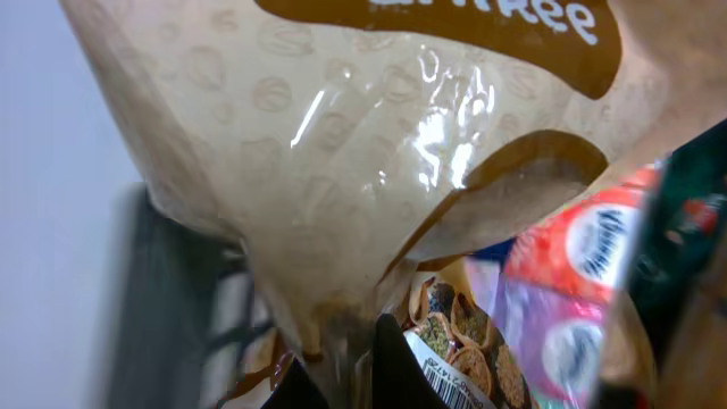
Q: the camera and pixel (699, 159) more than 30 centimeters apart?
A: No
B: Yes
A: A
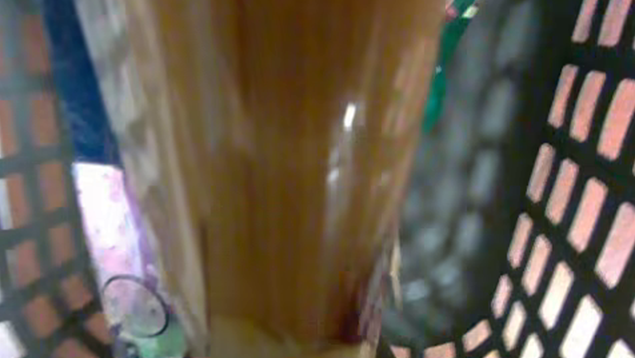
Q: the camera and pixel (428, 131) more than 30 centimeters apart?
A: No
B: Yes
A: A
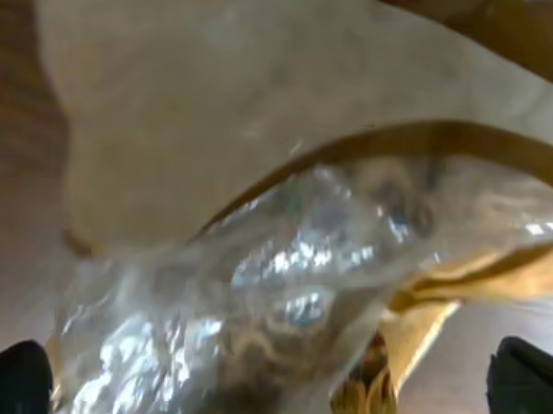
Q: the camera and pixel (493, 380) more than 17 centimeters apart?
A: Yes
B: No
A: B
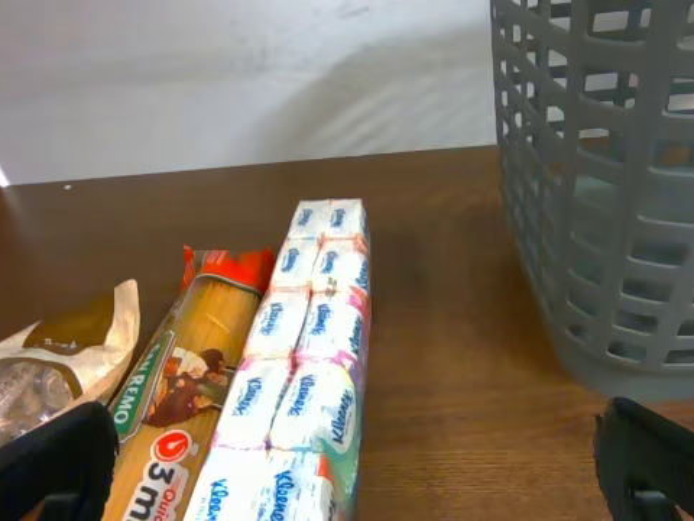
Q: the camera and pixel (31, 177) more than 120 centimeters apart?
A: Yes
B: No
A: B
